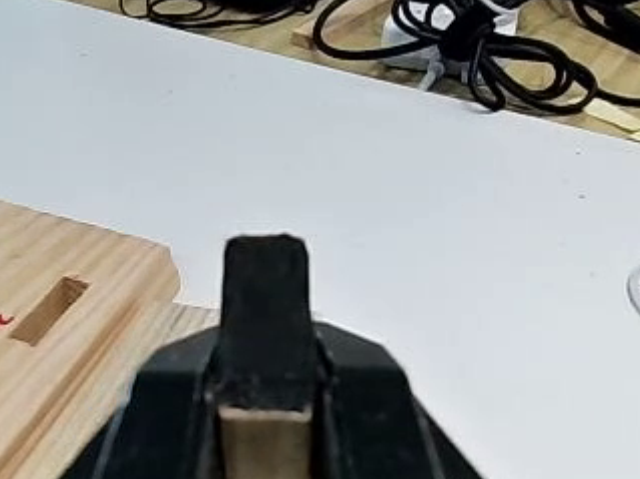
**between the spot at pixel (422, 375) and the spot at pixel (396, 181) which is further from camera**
The spot at pixel (396, 181)

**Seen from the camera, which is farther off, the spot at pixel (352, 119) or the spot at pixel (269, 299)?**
The spot at pixel (352, 119)

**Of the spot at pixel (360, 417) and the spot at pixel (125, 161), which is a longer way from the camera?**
The spot at pixel (125, 161)

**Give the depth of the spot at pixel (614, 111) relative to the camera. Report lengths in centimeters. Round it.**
42 centimetres

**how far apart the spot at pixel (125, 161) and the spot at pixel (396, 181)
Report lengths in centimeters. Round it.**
15 centimetres

